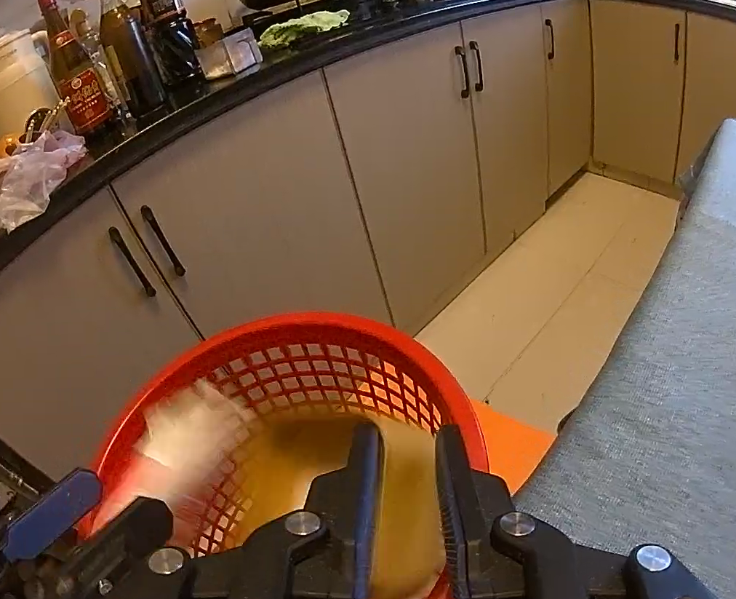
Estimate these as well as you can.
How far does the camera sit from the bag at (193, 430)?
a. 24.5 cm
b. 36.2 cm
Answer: a
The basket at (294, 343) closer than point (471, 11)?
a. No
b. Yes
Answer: b
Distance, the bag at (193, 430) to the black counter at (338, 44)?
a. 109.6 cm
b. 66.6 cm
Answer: b
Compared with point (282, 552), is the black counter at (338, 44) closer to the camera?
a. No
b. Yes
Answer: a
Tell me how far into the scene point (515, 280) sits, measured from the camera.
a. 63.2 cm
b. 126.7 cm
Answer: b
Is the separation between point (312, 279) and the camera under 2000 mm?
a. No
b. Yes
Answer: b
